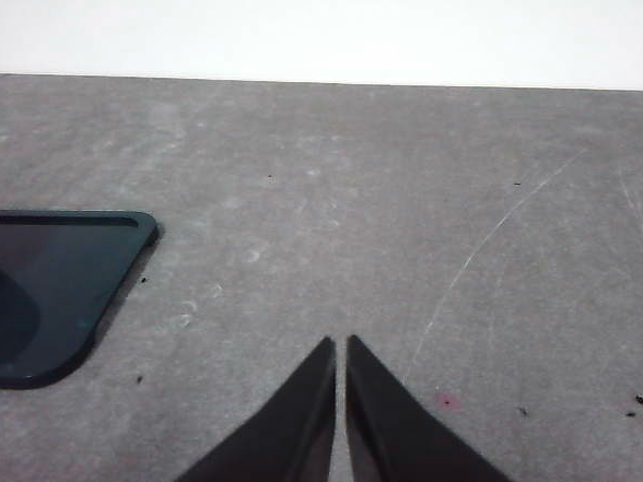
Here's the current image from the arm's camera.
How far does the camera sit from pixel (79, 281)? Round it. 13 inches
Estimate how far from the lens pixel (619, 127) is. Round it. 22 inches
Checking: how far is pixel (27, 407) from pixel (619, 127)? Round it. 24 inches
